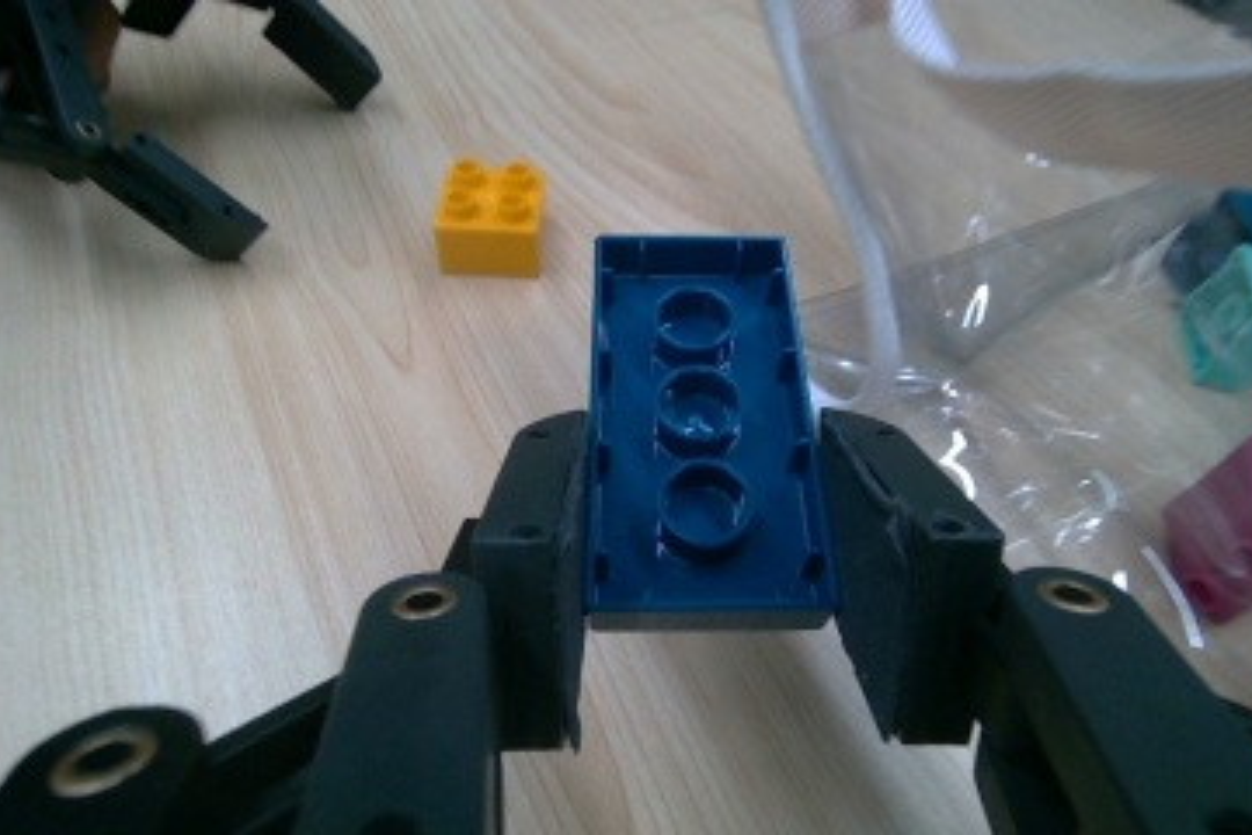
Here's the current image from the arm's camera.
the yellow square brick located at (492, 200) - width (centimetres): 3.2
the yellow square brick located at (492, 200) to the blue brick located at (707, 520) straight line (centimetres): 17.4
